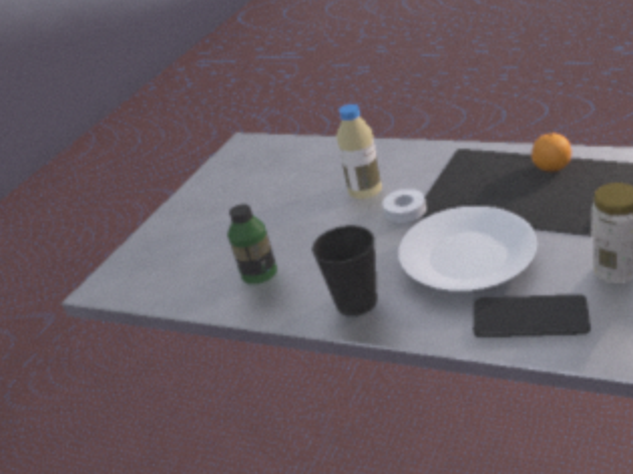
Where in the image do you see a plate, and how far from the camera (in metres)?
(467, 248), 1.043 metres

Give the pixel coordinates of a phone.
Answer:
[531, 316]

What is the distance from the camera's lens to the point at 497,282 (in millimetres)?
945

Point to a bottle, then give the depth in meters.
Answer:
(358,155), 1.169 meters

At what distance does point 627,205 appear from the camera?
85.2 centimetres

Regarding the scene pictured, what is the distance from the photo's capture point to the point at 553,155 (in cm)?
112.1

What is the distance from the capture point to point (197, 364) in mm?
2352

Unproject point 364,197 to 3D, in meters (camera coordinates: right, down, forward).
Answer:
(0.079, -0.064, 1.213)

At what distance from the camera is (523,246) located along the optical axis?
100.4cm

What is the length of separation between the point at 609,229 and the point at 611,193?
45 millimetres

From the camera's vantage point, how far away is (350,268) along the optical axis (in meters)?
0.93

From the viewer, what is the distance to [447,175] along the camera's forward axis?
1.21 m

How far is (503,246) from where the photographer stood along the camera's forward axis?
102.9cm

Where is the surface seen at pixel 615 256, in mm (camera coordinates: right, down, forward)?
(370, 24, 892)
